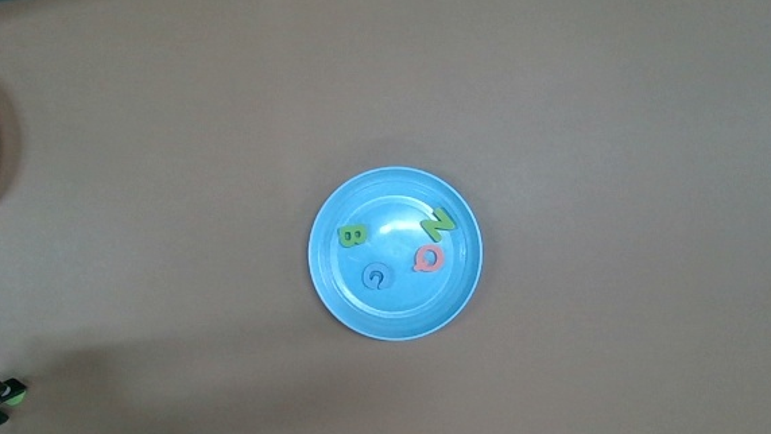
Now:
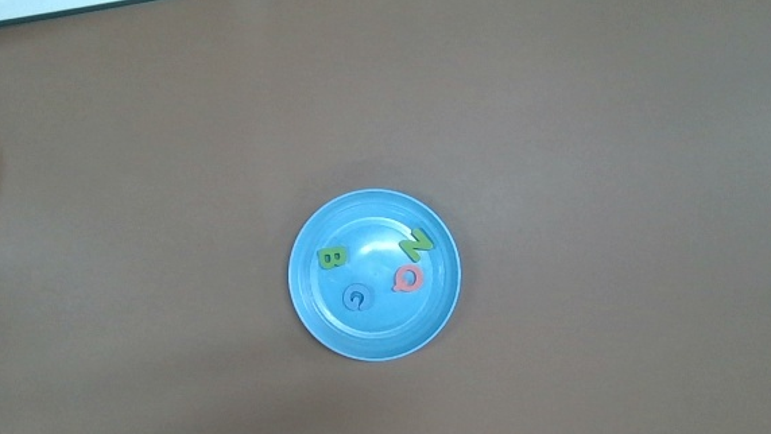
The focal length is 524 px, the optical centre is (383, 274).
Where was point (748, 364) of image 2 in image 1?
out of view
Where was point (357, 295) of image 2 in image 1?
[377, 274]
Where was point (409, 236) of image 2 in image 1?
[430, 215]
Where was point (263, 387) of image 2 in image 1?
[281, 363]
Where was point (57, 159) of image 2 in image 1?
[79, 131]
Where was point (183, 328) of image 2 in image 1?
[203, 302]
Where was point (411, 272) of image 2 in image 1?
[432, 252]
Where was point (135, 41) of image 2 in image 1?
[158, 11]
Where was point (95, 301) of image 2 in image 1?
[115, 273]
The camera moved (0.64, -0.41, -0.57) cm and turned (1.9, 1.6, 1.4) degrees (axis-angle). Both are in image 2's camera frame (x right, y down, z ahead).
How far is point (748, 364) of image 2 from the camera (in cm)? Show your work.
Same point in image 1: out of view, so can't triangulate
Depth by eye: about 63.1 cm
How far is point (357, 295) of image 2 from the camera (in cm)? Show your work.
Same point in image 1: (377, 274)
Lens distortion: small
With the camera's turn undone = (377, 274) rotated by (-1.9, -1.6, -1.4) degrees = (363, 292)
Shift in x = 363 - 357 = 6 px, too small to triangulate
Depth by eye: about 62.0 cm
